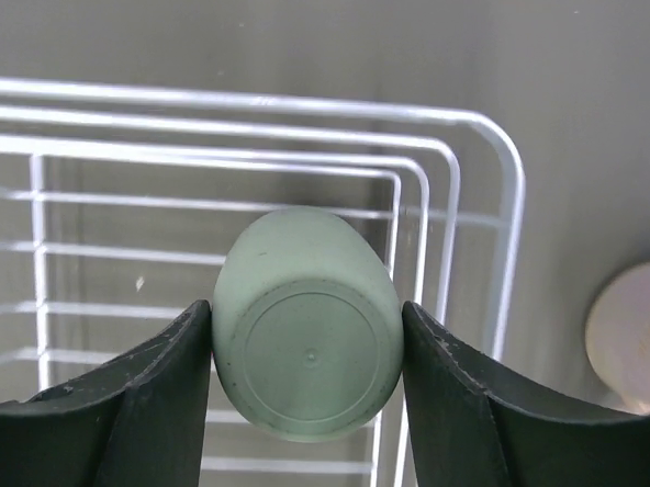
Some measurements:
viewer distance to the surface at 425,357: 4.4 inches
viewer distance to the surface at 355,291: 4.4 inches
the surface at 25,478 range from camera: 2.0 inches
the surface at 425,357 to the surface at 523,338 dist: 6.9 inches
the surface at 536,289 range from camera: 10.0 inches
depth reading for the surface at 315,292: 4.4 inches
